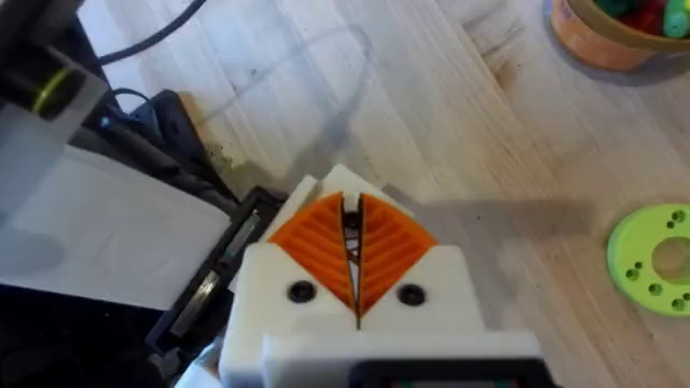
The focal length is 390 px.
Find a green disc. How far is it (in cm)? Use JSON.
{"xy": [658, 224], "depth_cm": 31.3}
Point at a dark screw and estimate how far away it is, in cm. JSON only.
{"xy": [303, 290], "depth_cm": 14.4}
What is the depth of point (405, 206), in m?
0.377
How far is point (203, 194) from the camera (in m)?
0.224
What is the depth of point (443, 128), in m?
0.372
